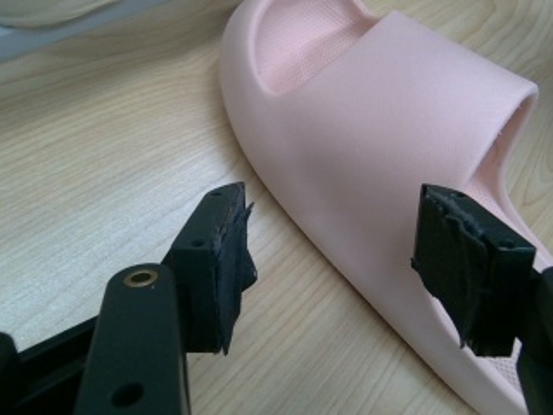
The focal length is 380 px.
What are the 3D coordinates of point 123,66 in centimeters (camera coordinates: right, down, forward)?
(-7.3, -6.8, 18.3)

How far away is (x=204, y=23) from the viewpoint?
0.680 ft

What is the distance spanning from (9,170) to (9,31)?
0.059m

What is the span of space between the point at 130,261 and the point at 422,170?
11.9cm

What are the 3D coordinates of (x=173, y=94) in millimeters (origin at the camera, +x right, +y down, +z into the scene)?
(-50, -55, 186)

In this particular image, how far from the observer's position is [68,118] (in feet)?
0.545

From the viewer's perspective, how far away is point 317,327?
0.546 ft

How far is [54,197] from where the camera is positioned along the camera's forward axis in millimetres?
153

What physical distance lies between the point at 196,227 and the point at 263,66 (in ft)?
0.369

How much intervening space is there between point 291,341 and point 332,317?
0.023 m

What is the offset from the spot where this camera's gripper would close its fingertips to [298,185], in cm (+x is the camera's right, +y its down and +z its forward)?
(-0.6, -1.1, 5.2)

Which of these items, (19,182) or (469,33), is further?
(469,33)

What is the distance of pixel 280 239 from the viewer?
0.176m

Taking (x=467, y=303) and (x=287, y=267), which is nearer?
(x=467, y=303)

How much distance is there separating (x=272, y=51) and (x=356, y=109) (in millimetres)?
58

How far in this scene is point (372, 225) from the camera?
14.9 cm

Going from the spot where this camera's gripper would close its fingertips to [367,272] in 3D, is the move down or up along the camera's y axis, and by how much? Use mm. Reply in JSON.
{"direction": "down", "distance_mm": 26}

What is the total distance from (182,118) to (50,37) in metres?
0.067

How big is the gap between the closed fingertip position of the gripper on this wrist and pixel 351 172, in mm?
43

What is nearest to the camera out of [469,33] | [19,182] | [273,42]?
[19,182]

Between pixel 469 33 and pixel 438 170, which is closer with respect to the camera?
pixel 438 170

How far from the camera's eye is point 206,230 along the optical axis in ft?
0.268

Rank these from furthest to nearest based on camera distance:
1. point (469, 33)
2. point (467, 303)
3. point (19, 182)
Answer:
1. point (469, 33)
2. point (19, 182)
3. point (467, 303)

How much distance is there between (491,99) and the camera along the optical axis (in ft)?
0.440

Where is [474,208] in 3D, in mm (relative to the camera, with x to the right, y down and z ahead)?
(46, 0, 86)

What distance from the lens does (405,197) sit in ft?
0.455

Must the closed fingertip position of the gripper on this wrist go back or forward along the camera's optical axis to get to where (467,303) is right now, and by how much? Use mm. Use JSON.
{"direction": "back", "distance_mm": 33}
